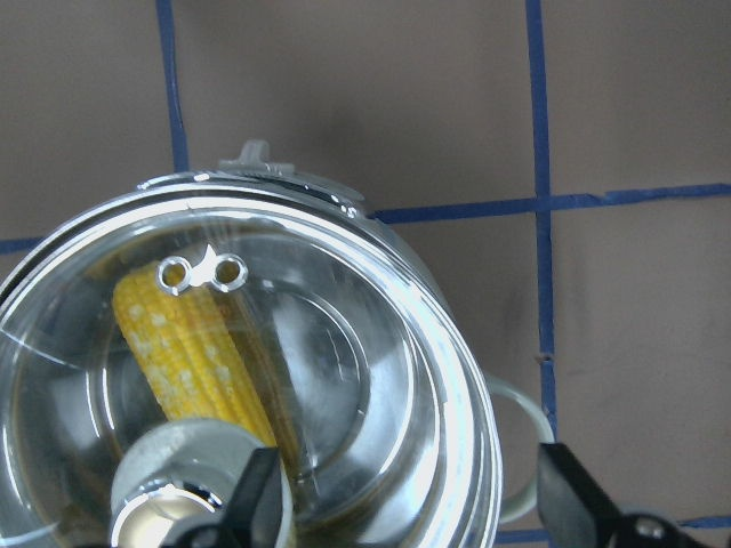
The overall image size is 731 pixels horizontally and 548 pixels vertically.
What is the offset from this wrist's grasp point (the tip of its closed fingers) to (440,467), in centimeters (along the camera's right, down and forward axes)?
(2.3, 3.6, 9.8)

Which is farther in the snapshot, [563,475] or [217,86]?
[217,86]

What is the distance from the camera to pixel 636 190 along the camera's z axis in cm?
35.4

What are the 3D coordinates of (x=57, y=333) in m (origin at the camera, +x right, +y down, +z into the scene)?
(-0.154, 0.030, 0.263)

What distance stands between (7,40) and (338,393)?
0.322m

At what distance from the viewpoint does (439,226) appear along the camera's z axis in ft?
1.181

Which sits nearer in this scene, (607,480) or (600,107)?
(600,107)

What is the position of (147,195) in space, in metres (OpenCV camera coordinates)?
(-0.096, -0.034, 0.233)

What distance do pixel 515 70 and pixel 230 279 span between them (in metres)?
0.227

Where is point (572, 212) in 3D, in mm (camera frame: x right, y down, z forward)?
(138, -41, 357)

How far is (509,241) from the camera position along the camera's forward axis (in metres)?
0.360

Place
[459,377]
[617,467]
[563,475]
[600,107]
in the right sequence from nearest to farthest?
[563,475] < [459,377] < [600,107] < [617,467]

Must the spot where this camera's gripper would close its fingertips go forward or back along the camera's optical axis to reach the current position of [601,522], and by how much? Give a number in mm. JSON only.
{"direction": "back", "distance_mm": 42}

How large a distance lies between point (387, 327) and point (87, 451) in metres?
0.181

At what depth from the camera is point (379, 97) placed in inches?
13.83

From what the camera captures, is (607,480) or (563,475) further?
(607,480)

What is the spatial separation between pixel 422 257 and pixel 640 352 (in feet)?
0.540

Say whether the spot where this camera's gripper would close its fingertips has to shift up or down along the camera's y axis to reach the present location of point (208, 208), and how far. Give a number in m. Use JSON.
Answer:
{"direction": "up", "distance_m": 0.087}

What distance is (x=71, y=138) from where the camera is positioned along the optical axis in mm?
358

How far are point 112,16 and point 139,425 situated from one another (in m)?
0.264

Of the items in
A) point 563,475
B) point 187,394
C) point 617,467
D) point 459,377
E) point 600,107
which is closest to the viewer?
point 563,475

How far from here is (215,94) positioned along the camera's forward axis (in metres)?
0.353

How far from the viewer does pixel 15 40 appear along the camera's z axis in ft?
1.154

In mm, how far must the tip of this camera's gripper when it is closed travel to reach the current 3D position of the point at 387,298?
93

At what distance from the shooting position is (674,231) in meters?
0.357

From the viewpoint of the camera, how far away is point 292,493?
0.327 m

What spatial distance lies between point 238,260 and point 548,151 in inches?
8.43
